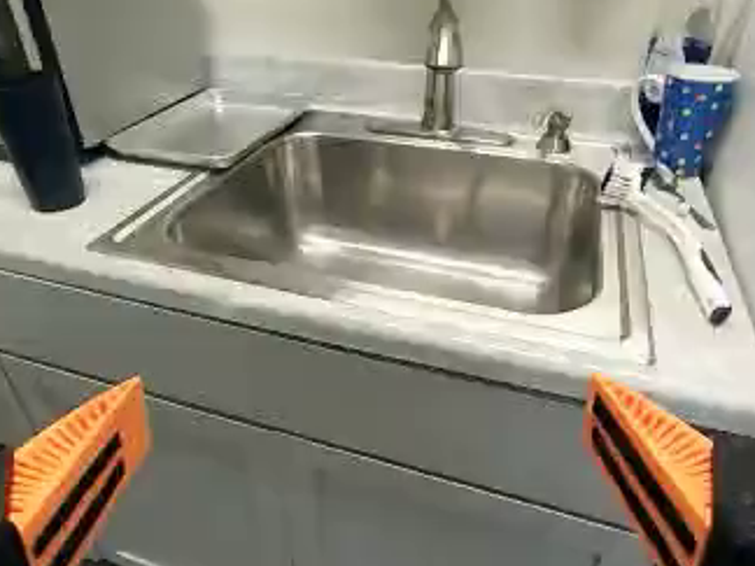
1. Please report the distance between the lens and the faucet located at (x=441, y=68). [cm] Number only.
88.9
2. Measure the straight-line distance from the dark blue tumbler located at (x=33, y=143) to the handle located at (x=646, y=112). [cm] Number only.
83.3
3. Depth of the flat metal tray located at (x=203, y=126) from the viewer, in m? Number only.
0.944
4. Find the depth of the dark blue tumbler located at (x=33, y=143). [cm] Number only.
67.2
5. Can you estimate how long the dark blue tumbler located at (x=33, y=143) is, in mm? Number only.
169
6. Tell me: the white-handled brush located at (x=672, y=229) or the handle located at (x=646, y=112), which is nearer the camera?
white-handled brush
